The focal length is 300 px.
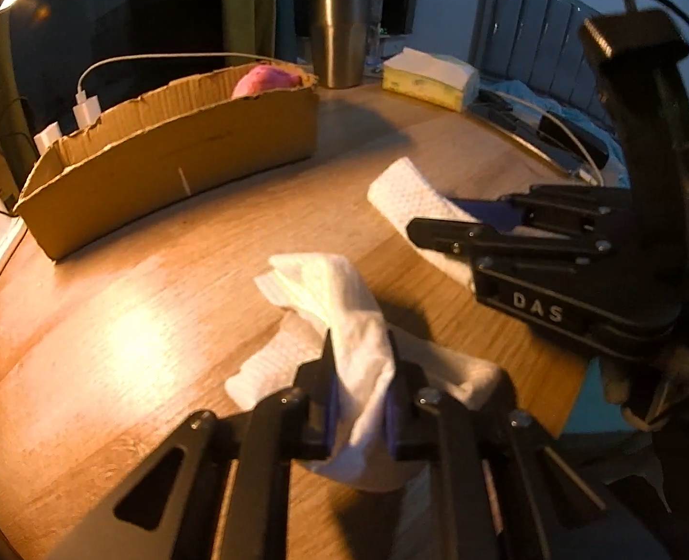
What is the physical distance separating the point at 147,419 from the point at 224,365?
0.050 meters

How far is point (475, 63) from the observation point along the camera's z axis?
1395mm

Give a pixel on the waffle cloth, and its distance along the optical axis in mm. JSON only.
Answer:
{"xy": [408, 196], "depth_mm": 173}

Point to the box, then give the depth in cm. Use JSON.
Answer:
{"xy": [167, 162], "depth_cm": 16.4}

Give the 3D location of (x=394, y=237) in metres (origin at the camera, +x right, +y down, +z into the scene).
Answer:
(0.030, -0.026, 0.178)

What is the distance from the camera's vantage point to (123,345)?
0.126m

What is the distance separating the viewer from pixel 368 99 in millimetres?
329

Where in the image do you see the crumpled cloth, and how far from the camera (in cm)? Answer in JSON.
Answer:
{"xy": [350, 321], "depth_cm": 10.3}

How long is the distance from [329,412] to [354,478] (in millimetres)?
32

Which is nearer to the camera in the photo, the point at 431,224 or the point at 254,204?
the point at 431,224

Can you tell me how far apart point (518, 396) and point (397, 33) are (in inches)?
71.24

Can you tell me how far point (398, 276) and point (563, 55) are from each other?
2.218 m

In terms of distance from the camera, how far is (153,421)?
10.5cm

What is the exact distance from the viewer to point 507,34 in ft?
3.772

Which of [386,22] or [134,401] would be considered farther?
[386,22]

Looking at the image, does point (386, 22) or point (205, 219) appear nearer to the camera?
point (205, 219)

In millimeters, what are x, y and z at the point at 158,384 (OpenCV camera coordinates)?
(-91, 52, 117)

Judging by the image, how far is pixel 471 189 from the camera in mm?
214

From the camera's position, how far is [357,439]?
0.082 meters

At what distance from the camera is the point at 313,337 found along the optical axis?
129 mm
